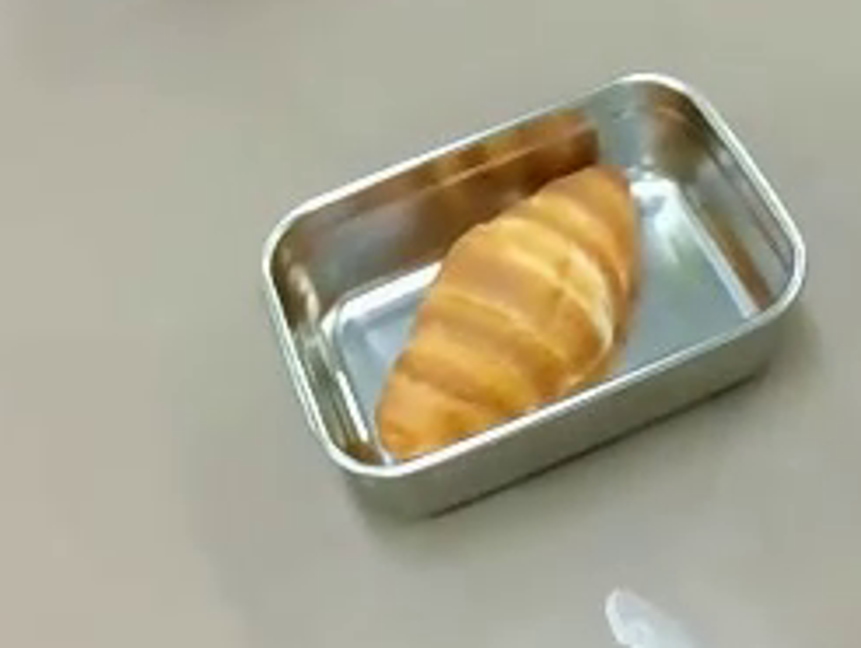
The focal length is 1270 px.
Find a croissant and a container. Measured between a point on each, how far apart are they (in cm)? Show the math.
Croissant: at (526, 302), depth ~ 46.1 cm
Container: at (348, 267), depth ~ 51.0 cm
Difference across the image ~ 7.0 cm
Depth difference = 51.0 - 46.1 = 4.9 cm
Total distance = sqrt(difference across the image**2 + depth difference**2) = sqrt(7.0**2 + 4.9**2) = 8.5 cm
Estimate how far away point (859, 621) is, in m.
0.412
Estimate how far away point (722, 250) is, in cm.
50.3
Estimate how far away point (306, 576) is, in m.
0.462
